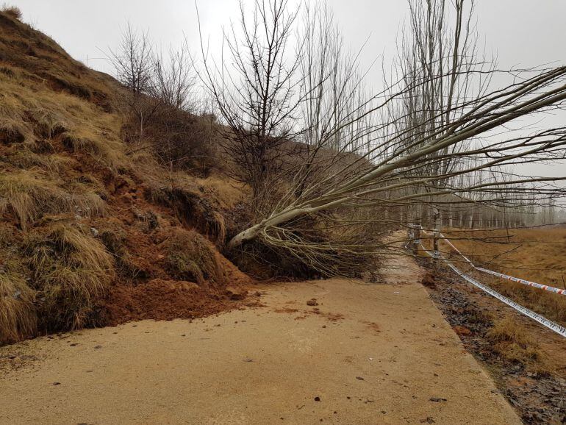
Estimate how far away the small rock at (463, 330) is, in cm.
378.7
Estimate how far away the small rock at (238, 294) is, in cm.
417.2
